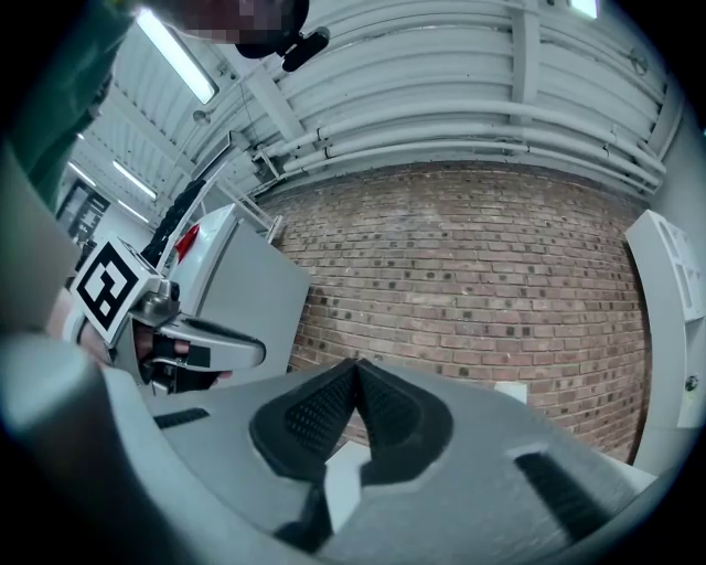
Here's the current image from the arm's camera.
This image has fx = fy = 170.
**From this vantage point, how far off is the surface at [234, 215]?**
Approx. 0.46 meters.

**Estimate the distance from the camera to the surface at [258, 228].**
Approx. 1.24 meters.

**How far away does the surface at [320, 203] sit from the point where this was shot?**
Approx. 1.30 meters.

